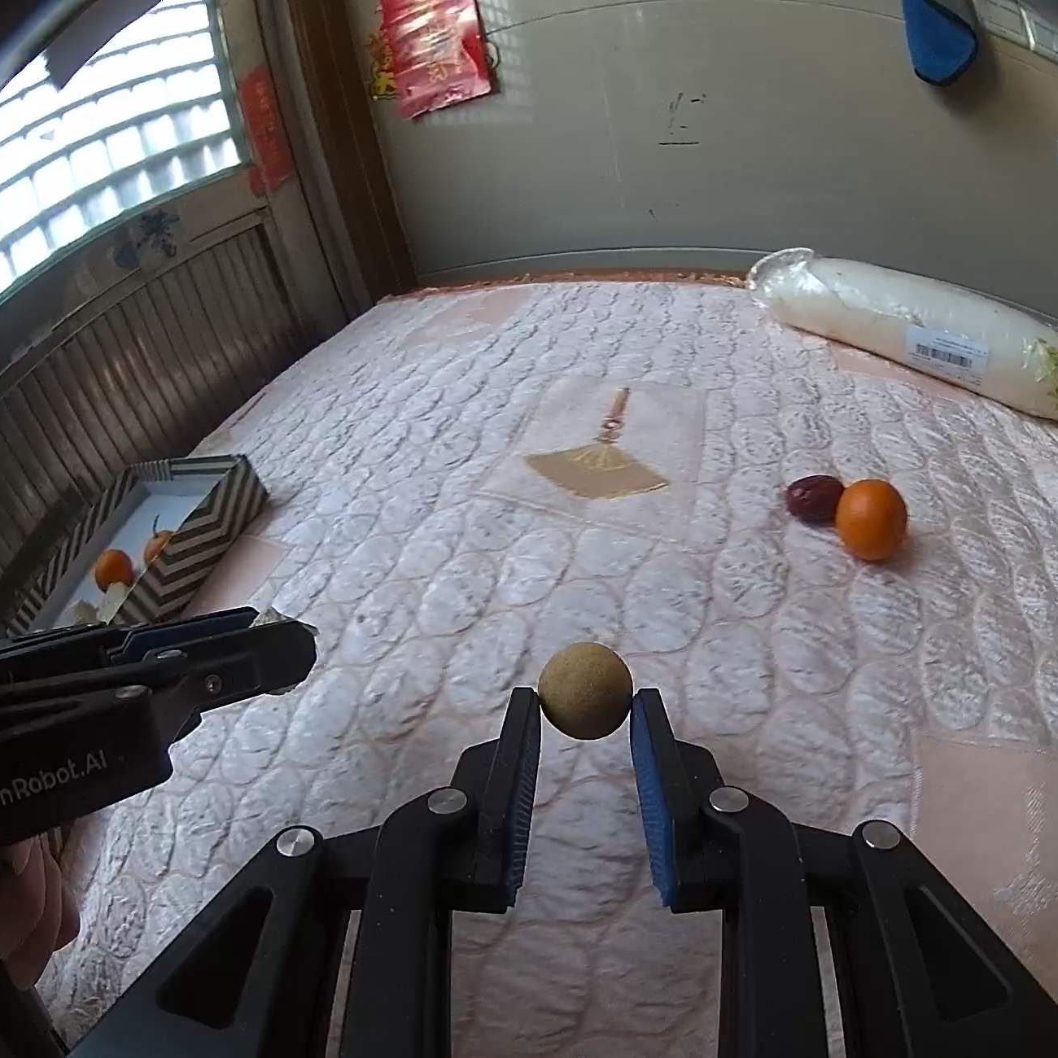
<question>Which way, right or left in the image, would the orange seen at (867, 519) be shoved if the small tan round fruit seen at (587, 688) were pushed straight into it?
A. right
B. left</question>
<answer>A</answer>
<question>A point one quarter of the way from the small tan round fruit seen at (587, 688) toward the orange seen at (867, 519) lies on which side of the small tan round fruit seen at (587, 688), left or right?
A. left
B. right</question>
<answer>B</answer>
